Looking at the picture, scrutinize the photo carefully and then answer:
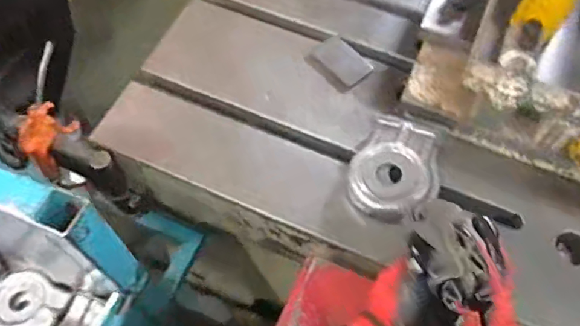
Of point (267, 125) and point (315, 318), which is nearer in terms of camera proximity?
point (315, 318)

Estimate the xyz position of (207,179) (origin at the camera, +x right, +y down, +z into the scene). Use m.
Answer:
(-0.105, 0.021, 0.616)

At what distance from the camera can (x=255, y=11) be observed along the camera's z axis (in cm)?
75.6

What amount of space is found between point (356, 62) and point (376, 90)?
0.052m

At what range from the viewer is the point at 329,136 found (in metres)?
0.660

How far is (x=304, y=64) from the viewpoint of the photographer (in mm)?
706

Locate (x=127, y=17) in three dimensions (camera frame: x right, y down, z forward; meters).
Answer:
(-0.698, -0.625, 2.077)

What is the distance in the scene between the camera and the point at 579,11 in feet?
1.709

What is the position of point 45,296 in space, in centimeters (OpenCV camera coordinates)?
(-36.6, 19.9, 72.2)

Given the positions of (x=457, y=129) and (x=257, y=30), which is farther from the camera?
(x=257, y=30)

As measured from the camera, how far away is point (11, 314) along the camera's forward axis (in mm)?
724

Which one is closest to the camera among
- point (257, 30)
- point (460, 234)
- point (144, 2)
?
point (460, 234)

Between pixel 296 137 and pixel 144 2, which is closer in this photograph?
pixel 296 137

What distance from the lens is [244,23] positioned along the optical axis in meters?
0.731

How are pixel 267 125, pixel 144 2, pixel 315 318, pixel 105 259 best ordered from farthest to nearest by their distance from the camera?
pixel 144 2
pixel 267 125
pixel 105 259
pixel 315 318

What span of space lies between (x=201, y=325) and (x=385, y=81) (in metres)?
0.824

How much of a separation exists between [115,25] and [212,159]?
1.698 metres

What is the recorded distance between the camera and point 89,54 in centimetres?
208.2

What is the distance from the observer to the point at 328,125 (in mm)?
670

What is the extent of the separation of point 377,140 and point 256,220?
0.187m

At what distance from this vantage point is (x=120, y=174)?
0.696 meters

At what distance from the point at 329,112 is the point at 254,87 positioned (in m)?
0.112

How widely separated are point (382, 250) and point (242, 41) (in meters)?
0.357
